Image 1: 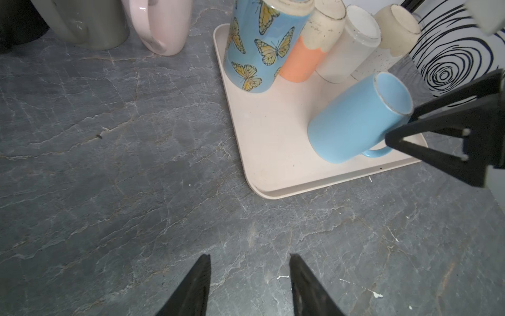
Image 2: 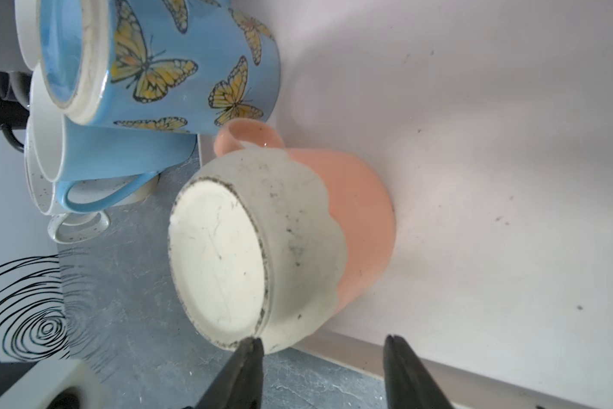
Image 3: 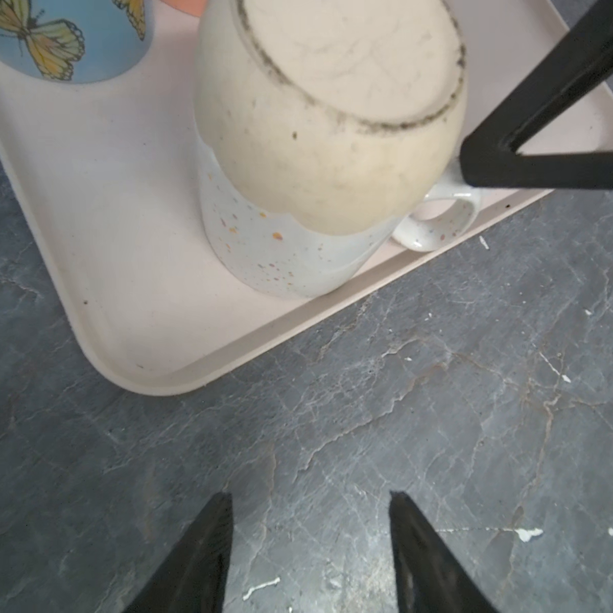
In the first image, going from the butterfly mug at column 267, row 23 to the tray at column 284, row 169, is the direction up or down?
Down.

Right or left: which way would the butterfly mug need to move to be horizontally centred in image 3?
Right.

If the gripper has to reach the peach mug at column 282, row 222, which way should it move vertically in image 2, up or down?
Up.

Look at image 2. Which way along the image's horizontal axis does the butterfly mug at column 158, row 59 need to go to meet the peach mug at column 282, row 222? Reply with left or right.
Right.

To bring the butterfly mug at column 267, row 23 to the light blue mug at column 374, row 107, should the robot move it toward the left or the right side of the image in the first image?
Right.

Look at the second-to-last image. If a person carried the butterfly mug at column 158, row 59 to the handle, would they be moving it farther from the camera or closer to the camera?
Farther.

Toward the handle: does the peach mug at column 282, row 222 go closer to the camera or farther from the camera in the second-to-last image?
Farther.

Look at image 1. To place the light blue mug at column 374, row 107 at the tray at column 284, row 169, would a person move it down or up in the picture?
Down.

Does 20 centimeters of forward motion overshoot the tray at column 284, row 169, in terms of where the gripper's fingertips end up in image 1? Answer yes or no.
Yes.

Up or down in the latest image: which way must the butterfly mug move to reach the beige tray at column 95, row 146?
Down.

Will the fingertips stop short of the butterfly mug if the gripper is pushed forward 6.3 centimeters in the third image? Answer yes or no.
Yes.

